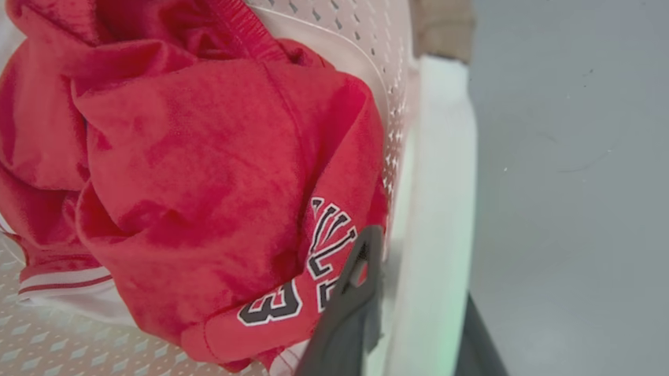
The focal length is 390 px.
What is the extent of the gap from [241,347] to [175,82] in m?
0.124

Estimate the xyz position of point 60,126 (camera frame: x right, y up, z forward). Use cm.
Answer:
(-13.3, 3.0, 21.2)

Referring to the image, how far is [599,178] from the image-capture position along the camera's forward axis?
0.680 feet

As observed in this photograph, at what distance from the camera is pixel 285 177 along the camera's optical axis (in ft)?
0.605

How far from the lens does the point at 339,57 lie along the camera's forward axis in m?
0.215

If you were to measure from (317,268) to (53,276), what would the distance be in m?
0.174

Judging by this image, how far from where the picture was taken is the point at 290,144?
0.186 m

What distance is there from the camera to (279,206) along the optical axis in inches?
7.22

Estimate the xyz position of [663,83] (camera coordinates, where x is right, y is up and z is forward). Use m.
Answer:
(0.183, 0.060, 0.194)

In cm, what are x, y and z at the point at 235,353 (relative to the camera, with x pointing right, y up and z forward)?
(-4.6, -7.8, 18.5)

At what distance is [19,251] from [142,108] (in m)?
0.153

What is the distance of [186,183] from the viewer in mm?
184

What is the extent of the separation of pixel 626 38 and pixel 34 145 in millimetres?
321

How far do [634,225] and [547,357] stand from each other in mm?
97

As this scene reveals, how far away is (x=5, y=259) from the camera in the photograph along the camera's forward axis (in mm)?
259

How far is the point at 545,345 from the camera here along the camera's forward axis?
0.724 ft

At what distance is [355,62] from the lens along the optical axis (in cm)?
21.2
